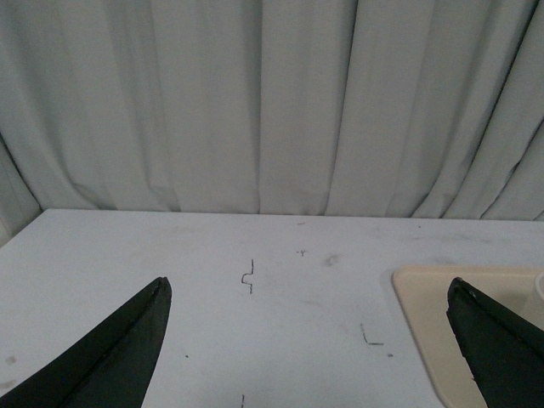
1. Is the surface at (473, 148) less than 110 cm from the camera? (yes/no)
Yes
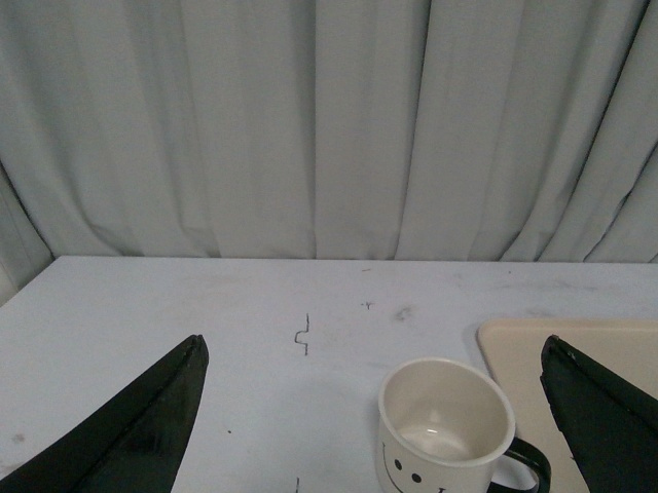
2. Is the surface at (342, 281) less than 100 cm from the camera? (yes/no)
Yes
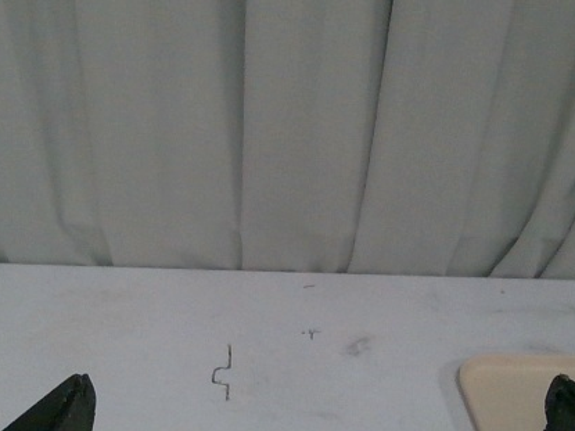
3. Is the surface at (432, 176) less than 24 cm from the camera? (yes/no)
No
